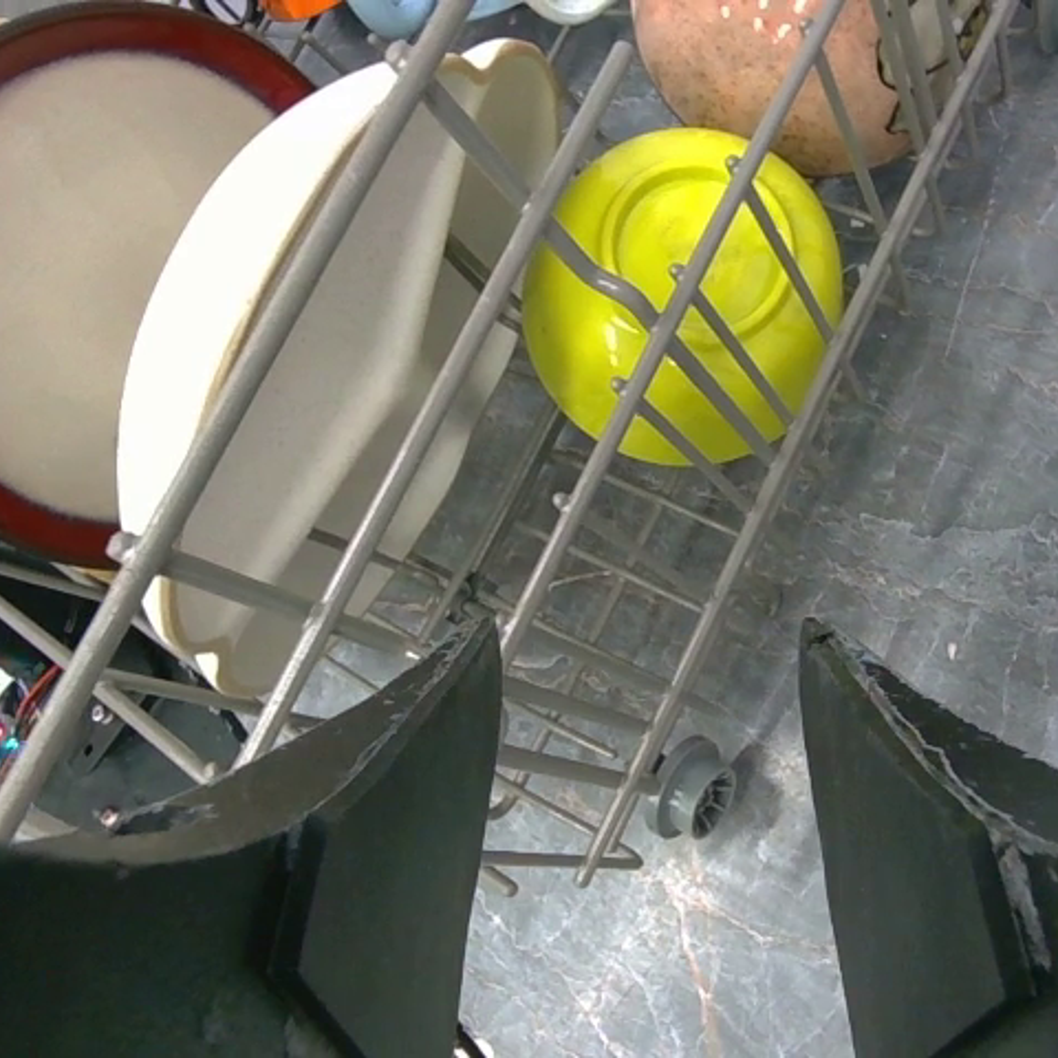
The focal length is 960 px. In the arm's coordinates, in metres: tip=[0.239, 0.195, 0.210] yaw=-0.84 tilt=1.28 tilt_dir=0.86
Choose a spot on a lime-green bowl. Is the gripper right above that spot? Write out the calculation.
Lime-green bowl: pixel (640, 199)
Going straight down, the gripper lands at: (906, 777)
Offset right in the picture: about -0.040 m
Offset up in the picture: about 0.159 m
Picture right, in the arm's axes = (cos(yaw), sin(yaw)) = (cos(-0.84), sin(-0.84)) = (0.667, -0.745)
Picture up, in the arm's axes = (-sin(yaw), cos(yaw)) = (0.745, 0.667)
Move = offset right * picture right + offset up * picture up = -0.040 * (0.667, -0.745) + 0.159 * (0.745, 0.667) = (0.092, 0.136) m
Target = tip + move = (0.239, 0.195) + (0.092, 0.136) = (0.331, 0.331) m
Distance to move = sqrt(0.092^2 + 0.136^2) = 0.164 m
Lined up (within 0.02 m)? 0.164 >= 0.02, so no
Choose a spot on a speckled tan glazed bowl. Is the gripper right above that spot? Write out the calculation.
Speckled tan glazed bowl: pixel (719, 45)
Going straight down, the gripper lands at: (906, 777)
Offset right in the picture: about -0.015 m
Offset up in the picture: about 0.217 m
Picture right, in the arm's axes = (cos(yaw), sin(yaw)) = (cos(-0.84), sin(-0.84)) = (0.667, -0.745)
Picture up, in the arm's axes = (-sin(yaw), cos(yaw)) = (0.745, 0.667)
Move = offset right * picture right + offset up * picture up = -0.015 * (0.667, -0.745) + 0.217 * (0.745, 0.667) = (0.152, 0.156) m
Target = tip + move = (0.239, 0.195) + (0.152, 0.156) = (0.391, 0.351) m
Distance to move = sqrt(0.152^2 + 0.156^2) = 0.218 m
Lined up (within 0.02 m)? 0.218 >= 0.02, so no
